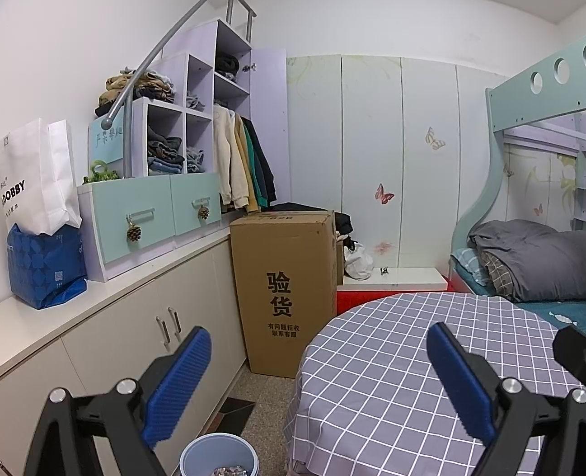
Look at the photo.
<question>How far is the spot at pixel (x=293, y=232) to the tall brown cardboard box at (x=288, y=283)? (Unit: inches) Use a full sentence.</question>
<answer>distance from the spot at pixel (x=293, y=232) to the tall brown cardboard box at (x=288, y=283) is roughly 9.4 inches</answer>
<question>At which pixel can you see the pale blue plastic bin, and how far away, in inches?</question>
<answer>(x=221, y=473), 27.1 inches</answer>
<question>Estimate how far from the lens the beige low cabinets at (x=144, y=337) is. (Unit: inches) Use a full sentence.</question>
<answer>In this image, the depth of the beige low cabinets at (x=144, y=337) is roughly 28.1 inches.</answer>
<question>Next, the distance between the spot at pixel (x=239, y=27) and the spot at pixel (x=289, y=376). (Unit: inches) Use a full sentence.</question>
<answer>The real-world distance between the spot at pixel (x=239, y=27) and the spot at pixel (x=289, y=376) is approximately 95.0 inches.</answer>
